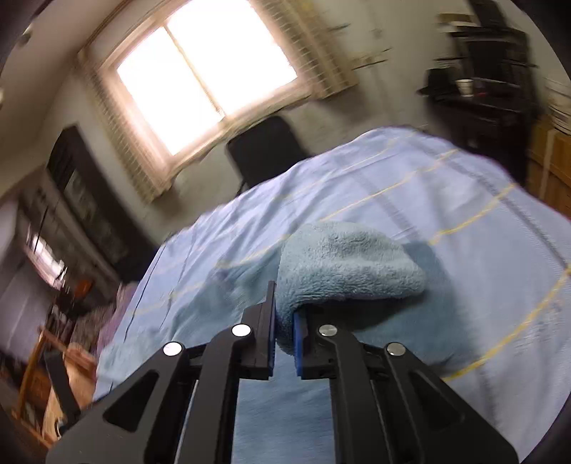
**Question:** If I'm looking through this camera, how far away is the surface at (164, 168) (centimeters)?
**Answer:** 135.6 centimeters

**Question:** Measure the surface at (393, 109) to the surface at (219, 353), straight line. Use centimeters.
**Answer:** 145.3 centimeters

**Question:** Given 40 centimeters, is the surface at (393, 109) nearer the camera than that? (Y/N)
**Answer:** N

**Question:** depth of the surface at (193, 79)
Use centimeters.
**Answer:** 100.3 centimeters

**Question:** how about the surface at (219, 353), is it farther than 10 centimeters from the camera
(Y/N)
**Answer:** N

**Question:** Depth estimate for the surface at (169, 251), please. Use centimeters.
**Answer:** 64.1 centimeters

